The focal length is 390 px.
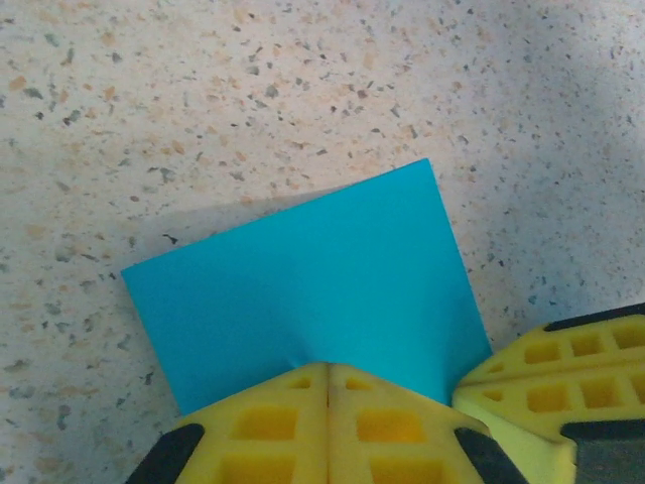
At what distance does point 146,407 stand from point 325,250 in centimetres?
5.6

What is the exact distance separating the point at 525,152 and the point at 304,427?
13.5cm

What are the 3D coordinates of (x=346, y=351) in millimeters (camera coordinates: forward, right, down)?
(105, 6, 29)

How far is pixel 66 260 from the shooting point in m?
0.084

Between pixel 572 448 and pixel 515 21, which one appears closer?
pixel 572 448

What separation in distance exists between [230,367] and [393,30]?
0.371 feet

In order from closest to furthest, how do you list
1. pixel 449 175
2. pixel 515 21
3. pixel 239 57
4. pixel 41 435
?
pixel 41 435 → pixel 239 57 → pixel 449 175 → pixel 515 21

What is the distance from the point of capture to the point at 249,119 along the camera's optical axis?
0.104 metres

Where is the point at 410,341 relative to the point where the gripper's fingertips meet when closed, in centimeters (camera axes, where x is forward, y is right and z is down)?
(2.3, 2.5, -0.5)

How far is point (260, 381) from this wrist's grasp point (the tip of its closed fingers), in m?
0.016

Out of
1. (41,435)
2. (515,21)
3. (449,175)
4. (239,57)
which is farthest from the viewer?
(515,21)

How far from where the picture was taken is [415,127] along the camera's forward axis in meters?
0.128

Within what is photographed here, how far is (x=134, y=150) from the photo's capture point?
0.091 meters

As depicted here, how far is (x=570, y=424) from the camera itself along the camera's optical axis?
0.092 m

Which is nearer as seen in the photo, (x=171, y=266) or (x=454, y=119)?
(x=171, y=266)

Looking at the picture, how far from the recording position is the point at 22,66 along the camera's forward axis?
0.083m

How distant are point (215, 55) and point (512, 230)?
11.6cm

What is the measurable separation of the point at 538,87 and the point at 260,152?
0.123 meters

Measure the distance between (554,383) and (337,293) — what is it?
6.3cm

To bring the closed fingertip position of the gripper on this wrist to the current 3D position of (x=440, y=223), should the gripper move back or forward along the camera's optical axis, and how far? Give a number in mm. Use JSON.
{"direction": "forward", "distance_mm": 32}

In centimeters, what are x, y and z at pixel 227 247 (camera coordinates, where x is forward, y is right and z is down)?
(9.4, -2.3, 0.1)

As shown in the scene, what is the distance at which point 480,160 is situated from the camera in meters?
0.140

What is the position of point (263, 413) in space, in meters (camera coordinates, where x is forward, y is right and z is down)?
(0.072, -0.011, 0.032)

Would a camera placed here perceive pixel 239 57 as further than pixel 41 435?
Yes

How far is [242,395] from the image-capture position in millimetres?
74

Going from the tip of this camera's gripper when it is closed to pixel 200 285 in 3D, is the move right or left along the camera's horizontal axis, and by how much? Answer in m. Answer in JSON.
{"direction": "left", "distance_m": 0.029}

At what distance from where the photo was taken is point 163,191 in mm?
93
